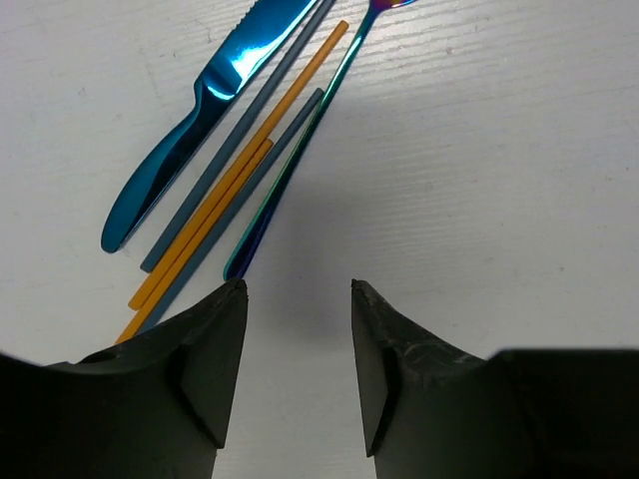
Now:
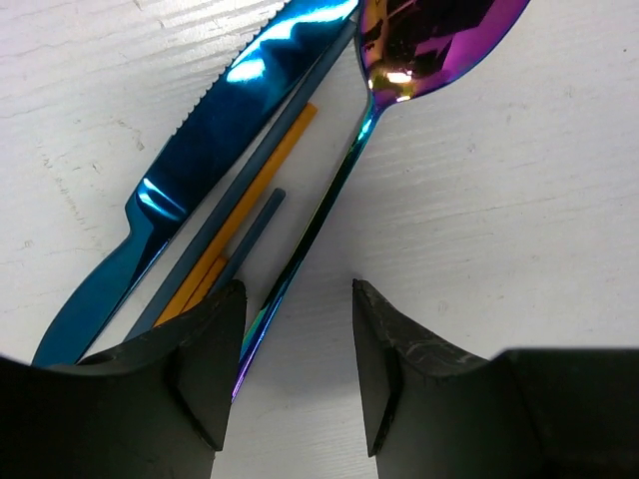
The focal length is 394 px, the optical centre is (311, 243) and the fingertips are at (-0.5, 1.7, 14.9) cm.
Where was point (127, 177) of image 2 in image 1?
[196, 64]
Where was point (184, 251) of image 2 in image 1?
[232, 127]
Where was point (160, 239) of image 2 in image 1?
[215, 114]
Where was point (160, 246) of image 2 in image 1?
[214, 122]
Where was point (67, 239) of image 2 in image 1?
[146, 114]
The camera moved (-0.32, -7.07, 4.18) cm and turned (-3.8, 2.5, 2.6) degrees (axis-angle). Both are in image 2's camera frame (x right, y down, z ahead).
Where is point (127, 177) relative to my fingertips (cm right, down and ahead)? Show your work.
In image 1: (196, 64)
Lens distortion: small
Corrected for the turn = (196, 64) rotated by (3.8, -2.5, -2.6) degrees = (164, 35)
Shift in y = 35 - 177 = -142 px
Pixels from centre = 35 - 243 = -208 px
Depth = (focal length · move down - pixels from centre · move ahead) / shift = (394 · (-7.07) - (-208) · 4.18) / (-142) = (-2785.58 - (-869.44)) / (-142) = -1916.14 / (-142) = 13.5 cm
Right of the camera = (x - centre x) · depth / focal length = (127 - 311) · 13.5 / 394 = -6.3 cm
Down from the camera = (y - centre y) · depth / focal length = (177 - 243) · 13.5 / 394 = -2.3 cm
Offset = (right, down, depth) - fingertips = (-6.3, -2.3, 13.5) - (-0.5, 1.7, 14.9) = (-5.8, -4.0, -1.4) cm
Between the fingers? no
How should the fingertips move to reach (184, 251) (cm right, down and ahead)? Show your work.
In image 1: (232, 127)
Lens distortion: small
Corrected for the turn = (232, 127) rotated by (3.8, -2.5, -2.6) degrees = (206, 101)
Shift in y = 101 - 251 = -150 px
Pixels from centre = 101 - 243 = -142 px
Depth = (focal length · move down - pixels from centre · move ahead) / shift = (394 · (-7.07) - (-142) · 4.18) / (-150) = (-2785.58 - (-593.56)) / (-150) = -2192.02 / (-150) = 14.6 cm
Right of the camera = (x - centre x) · depth / focal length = (184 - 311) · 14.6 / 394 = -4.7 cm
Down from the camera = (y - centre y) · depth / focal length = (251 - 243) · 14.6 / 394 = 0.3 cm
Offset = (right, down, depth) - fingertips = (-4.7, 0.3, 14.6) - (-0.5, 1.7, 14.9) = (-4.2, -1.4, -0.3) cm
Between the fingers? maybe
